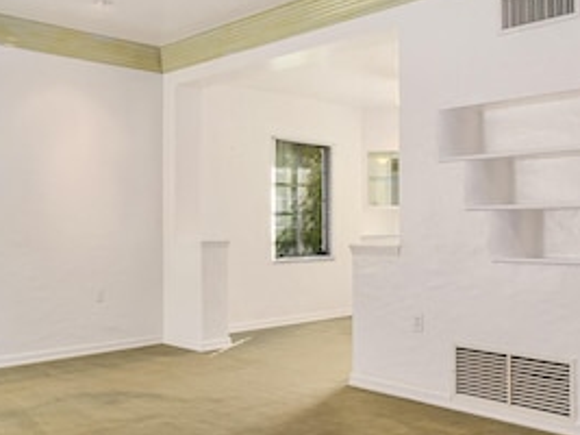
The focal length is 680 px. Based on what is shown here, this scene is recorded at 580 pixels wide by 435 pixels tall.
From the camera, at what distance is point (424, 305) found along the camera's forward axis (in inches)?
186

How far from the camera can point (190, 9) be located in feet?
18.4

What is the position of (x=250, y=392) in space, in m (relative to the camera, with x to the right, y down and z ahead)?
(-0.29, 1.25, 4.91)

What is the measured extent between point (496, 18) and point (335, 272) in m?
4.96

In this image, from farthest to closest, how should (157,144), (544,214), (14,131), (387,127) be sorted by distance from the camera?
(387,127), (157,144), (14,131), (544,214)

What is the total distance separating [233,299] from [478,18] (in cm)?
430

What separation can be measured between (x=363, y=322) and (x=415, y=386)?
0.58m

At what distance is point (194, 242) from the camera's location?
21.2 ft

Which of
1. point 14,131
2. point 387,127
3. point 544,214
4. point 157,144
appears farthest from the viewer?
point 387,127

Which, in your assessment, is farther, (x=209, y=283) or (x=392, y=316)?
(x=209, y=283)

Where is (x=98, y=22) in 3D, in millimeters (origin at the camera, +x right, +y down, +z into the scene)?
(-1700, -1722, 5886)

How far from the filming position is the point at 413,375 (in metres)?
4.79

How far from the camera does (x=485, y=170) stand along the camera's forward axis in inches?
176

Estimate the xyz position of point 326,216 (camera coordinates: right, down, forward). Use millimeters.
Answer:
(457, -18, 8961)

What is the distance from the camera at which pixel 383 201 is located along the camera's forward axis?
31.2 ft

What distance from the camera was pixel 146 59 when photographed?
6653 millimetres

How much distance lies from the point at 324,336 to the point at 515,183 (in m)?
3.39

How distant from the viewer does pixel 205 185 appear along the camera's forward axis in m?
7.38

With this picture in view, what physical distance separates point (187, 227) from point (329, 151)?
9.42 feet

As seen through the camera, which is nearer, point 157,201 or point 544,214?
point 544,214

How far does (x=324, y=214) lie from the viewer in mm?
8958

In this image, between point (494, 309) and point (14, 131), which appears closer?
point (494, 309)

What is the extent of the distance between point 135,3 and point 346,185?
14.6 feet
